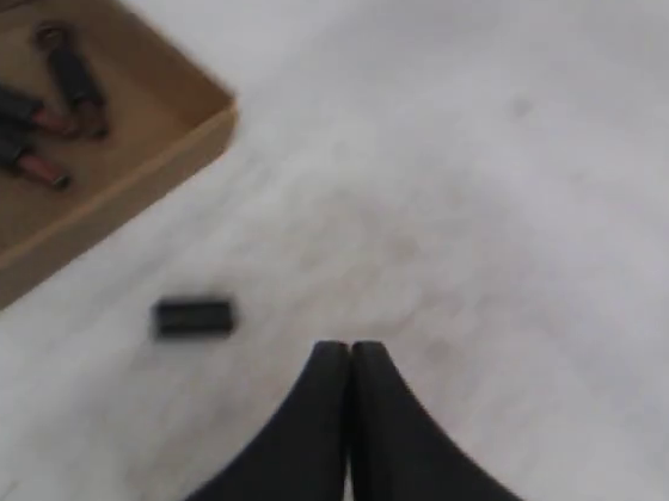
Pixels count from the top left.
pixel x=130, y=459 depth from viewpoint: 8.9 in.
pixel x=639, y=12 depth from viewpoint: 16.3 in.
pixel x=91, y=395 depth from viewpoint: 9.1 in.
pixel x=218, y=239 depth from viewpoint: 10.4 in.
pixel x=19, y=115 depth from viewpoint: 9.9 in.
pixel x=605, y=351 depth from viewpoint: 11.3 in.
